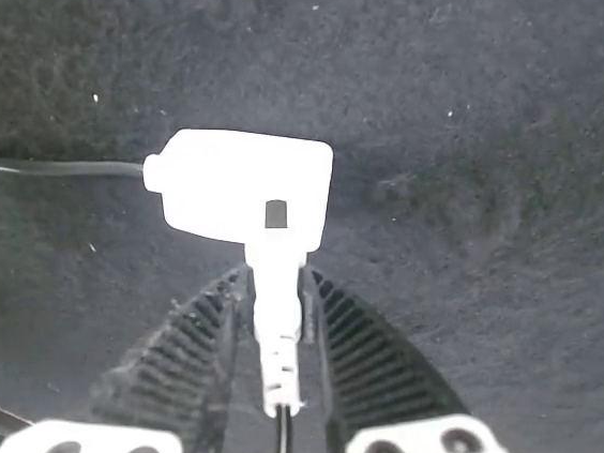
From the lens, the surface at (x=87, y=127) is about 5.9 inches away.
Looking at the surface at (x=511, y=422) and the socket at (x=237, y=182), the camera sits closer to the socket at (x=237, y=182).
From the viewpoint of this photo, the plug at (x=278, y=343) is 4.8 inches away.
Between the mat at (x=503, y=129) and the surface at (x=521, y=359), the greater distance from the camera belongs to the surface at (x=521, y=359).
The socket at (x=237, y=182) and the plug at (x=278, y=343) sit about 1.7 inches from each other.
